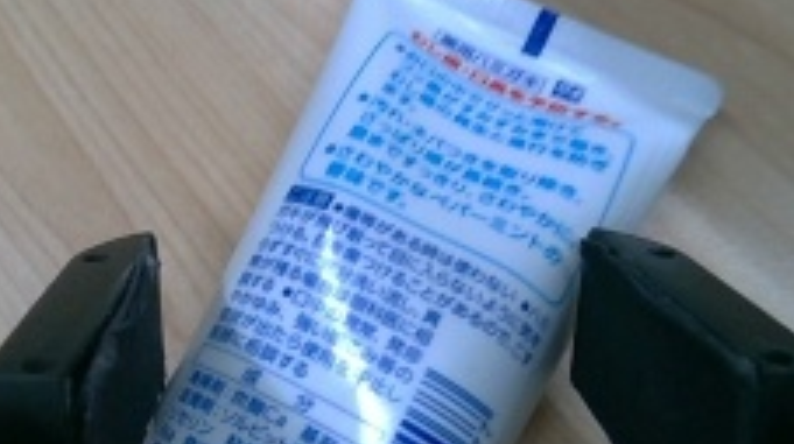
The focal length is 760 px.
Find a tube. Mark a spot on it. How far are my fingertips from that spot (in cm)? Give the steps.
Where the fingertips would meet: at (370, 274), depth: about 11.2 cm
Tube: at (445, 162), depth: about 10.9 cm
Ahead = object depth - fingertip depth = 10.9 - 11.2 = -0.3 cm
Right of the fingertips: about 1.1 cm
Down from the fingertips: about -1.6 cm
Distance = sqrt(ahead^2 + right^2 + down^2) = sqrt((-0.3)^2 + 1.1^2 + (-1.6)^2) = 2.0 cm
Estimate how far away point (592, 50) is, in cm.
12.0
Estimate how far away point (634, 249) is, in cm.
8.5
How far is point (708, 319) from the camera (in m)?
0.071
